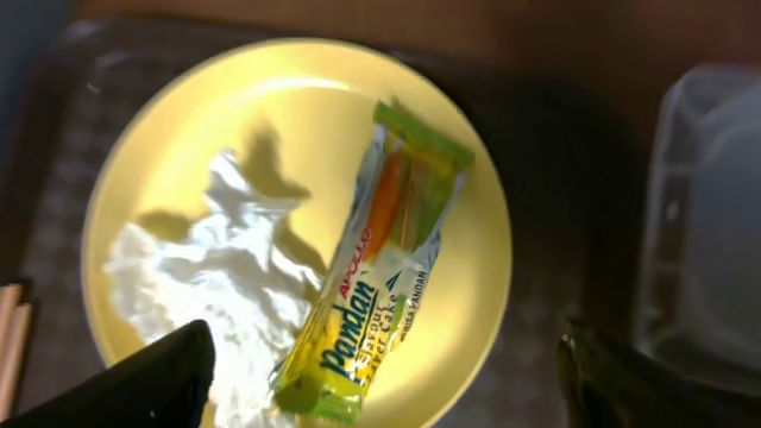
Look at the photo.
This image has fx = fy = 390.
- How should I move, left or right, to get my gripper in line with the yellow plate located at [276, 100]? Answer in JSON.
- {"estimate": "left"}
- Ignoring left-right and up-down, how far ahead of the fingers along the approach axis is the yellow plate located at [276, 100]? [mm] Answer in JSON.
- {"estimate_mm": 121}
